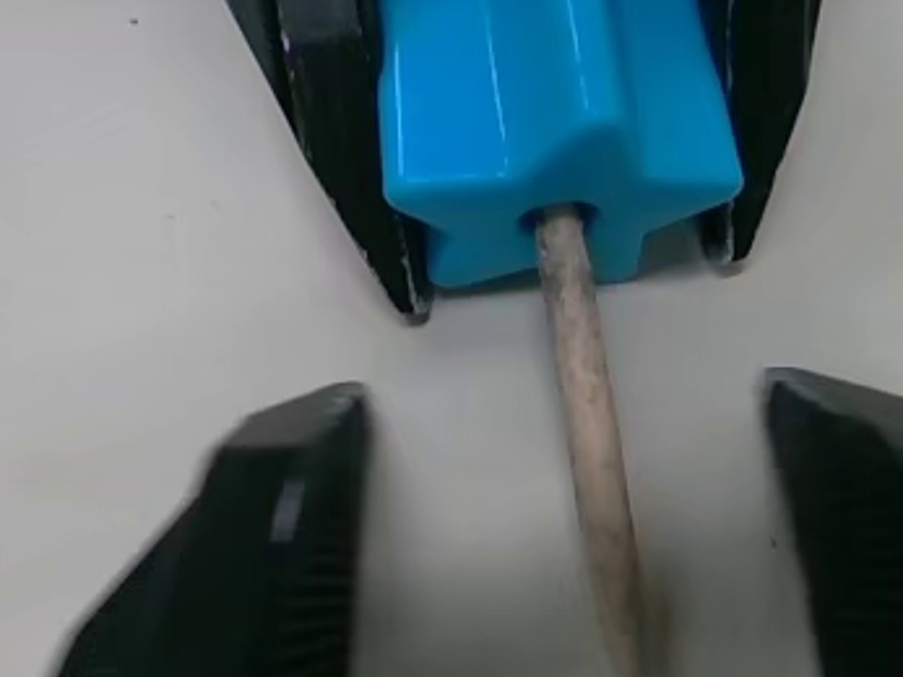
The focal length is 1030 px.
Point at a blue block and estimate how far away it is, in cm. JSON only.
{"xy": [550, 76], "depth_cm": 8.6}
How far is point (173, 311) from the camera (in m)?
0.109
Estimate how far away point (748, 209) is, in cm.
10.0
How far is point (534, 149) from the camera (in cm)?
8.6
